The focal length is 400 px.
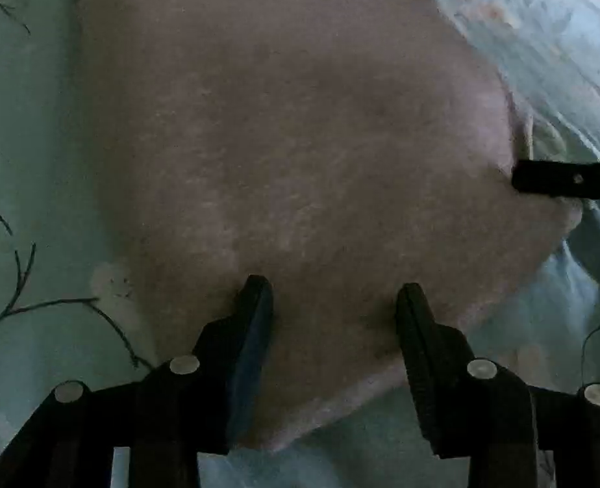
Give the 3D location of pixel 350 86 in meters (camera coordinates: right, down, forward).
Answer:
(0.021, -0.064, 0.155)

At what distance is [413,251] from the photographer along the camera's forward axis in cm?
13.5

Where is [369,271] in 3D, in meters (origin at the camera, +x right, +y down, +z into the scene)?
(0.022, 0.009, 0.130)

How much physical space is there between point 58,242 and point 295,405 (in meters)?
0.10

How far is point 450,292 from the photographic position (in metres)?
0.13

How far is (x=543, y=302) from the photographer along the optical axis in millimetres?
168

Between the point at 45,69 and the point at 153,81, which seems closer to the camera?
the point at 153,81

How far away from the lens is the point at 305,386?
11.0 cm

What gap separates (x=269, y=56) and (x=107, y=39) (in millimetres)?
75

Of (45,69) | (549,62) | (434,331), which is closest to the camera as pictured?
(434,331)

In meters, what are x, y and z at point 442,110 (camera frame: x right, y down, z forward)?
(0.063, -0.059, 0.164)

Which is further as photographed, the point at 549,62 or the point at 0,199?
the point at 549,62

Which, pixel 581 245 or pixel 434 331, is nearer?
pixel 434 331

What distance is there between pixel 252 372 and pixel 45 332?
7.8 cm

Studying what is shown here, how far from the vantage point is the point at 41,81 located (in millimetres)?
166

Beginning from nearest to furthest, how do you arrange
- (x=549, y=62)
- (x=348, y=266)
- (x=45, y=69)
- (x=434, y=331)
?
1. (x=434, y=331)
2. (x=348, y=266)
3. (x=45, y=69)
4. (x=549, y=62)

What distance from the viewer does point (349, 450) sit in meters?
0.12

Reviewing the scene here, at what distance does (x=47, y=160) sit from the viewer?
0.480 ft

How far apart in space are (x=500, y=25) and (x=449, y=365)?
0.41 metres

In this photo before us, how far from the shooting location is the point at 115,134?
0.438ft

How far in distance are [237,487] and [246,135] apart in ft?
0.39

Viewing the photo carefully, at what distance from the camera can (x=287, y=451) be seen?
0.384 feet

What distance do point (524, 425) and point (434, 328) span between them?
0.126 feet
